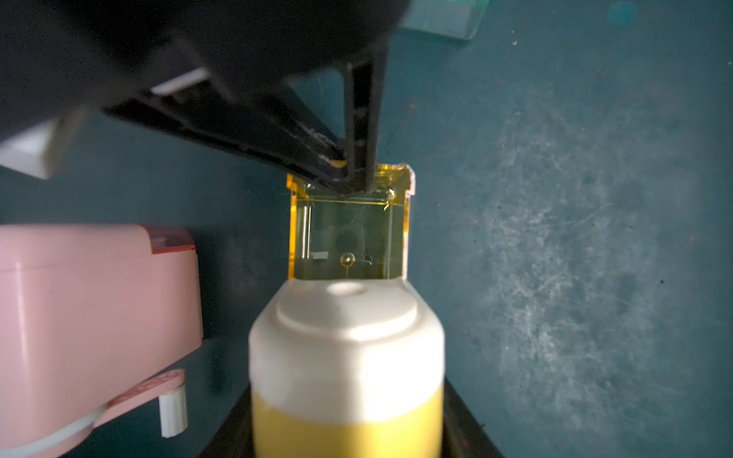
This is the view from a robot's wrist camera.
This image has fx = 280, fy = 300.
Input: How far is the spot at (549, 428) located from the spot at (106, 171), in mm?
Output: 263 millimeters
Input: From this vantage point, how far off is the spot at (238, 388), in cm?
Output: 14.4 centimeters
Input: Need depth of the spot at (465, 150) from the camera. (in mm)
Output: 130 millimeters
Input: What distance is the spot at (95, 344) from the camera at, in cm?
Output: 9.3 centimeters
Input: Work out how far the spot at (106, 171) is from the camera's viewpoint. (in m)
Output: 0.157 meters
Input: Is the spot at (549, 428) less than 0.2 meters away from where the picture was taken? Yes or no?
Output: yes
